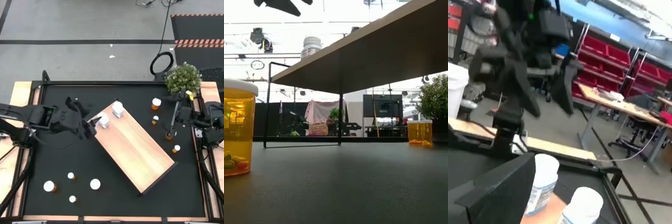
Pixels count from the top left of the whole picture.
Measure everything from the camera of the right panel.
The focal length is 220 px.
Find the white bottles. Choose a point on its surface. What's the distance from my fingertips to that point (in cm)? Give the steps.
Where the fingertips would meet: at (611, 160), depth ~ 10.9 cm
White bottles: at (541, 180), depth ~ 31.1 cm
Ahead = object depth - fingertip depth = 31.1 - 10.9 = 20.2 cm
Right of the fingertips ~ -7.9 cm
Down from the fingertips ~ 6.3 cm
Straight-line distance = sqrt(ahead**2 + right**2 + down**2) = sqrt(20.2**2 + (-7.9)**2 + 6.3**2) = 22.6 cm
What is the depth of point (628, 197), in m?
2.366
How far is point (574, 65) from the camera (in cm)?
37.4
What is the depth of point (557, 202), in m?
0.376
